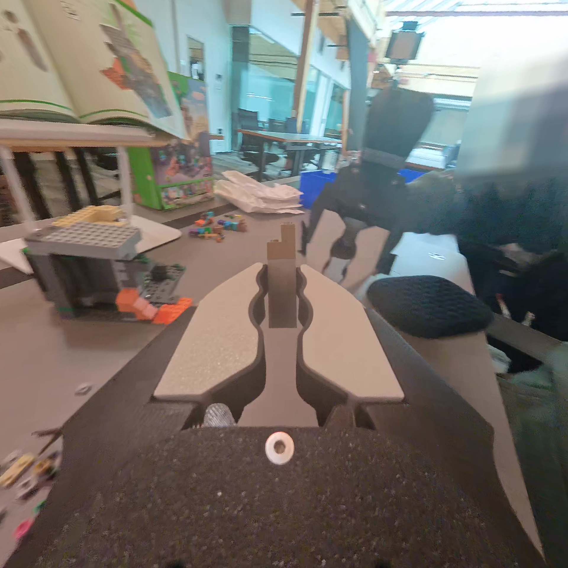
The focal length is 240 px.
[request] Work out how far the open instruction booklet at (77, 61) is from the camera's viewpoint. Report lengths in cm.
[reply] approximately 29.9 cm
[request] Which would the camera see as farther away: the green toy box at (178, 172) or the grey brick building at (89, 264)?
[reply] the green toy box
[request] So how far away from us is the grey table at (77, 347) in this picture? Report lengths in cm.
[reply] approximately 23.8 cm
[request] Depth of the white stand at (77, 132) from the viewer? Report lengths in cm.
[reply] approximately 30.4 cm
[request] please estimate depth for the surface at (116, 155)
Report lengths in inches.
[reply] approximately 79.8 in
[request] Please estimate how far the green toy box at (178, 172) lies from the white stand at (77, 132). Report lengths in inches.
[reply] approximately 10.8 in
